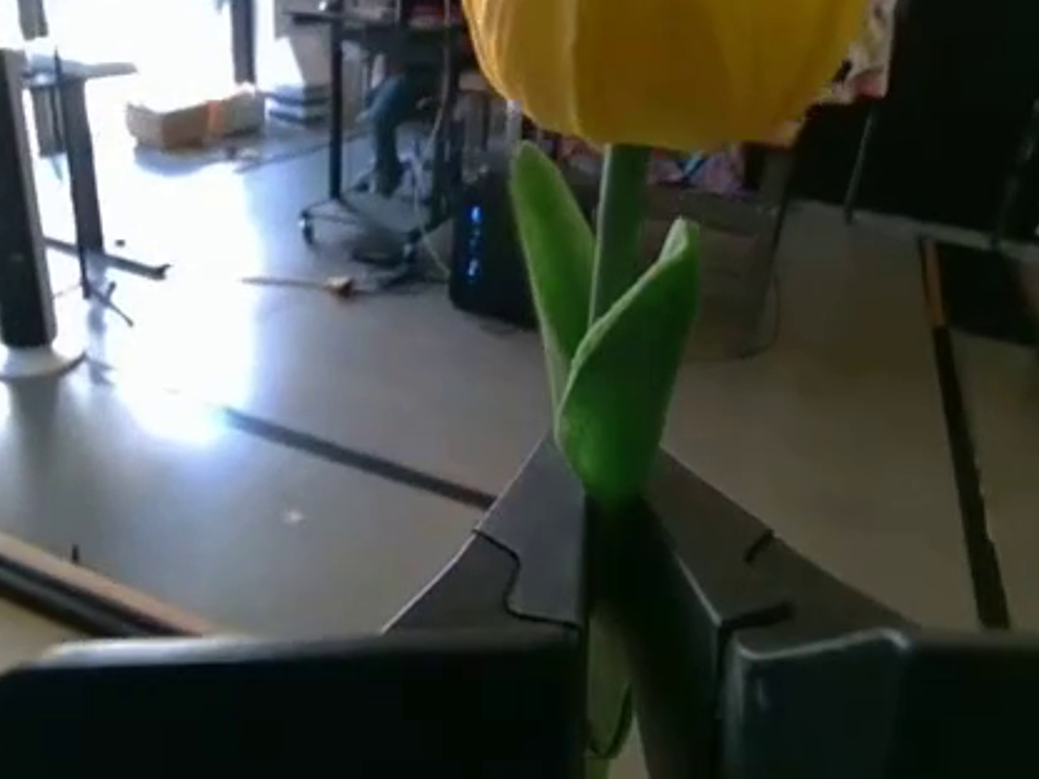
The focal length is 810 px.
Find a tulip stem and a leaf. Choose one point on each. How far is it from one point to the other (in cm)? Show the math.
Tulip stem: at (625, 156), depth ≈ 9.3 cm
Leaf: at (630, 353), depth ≈ 8.8 cm
Gap across the image ≈ 2.3 cm
Depth gap = 9.3 − 8.8 = 0.5 cm
Distance = √(gap across the image² + depth gap²) = √(2.3² + 0.5²) = 2.4 cm
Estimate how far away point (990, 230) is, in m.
4.723
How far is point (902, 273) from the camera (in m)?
4.160
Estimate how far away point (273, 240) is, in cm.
366.2
